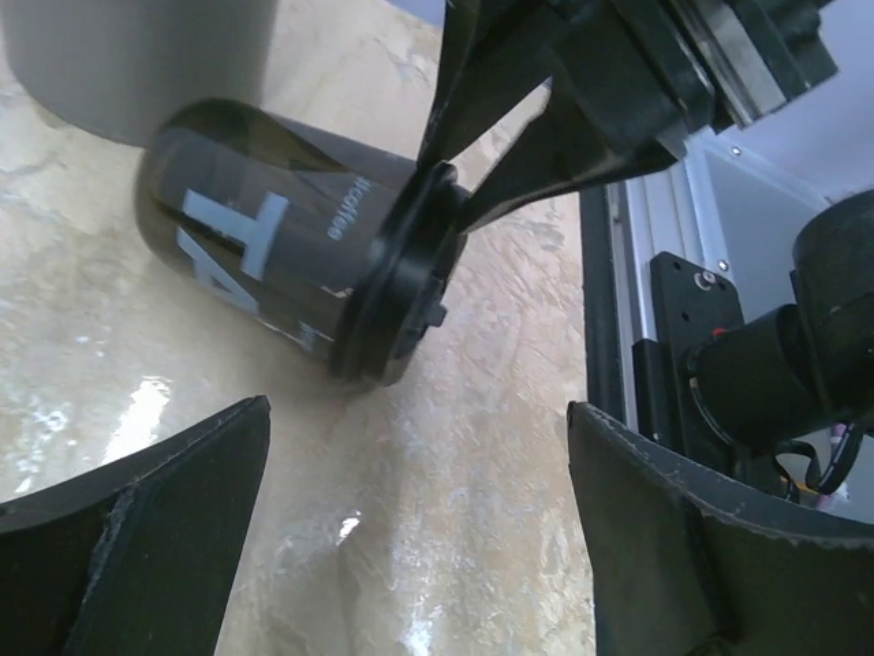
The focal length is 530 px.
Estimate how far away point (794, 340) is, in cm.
25.2
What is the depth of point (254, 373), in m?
0.207
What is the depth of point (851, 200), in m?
0.222
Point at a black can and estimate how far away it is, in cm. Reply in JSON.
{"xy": [314, 228], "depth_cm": 16.0}
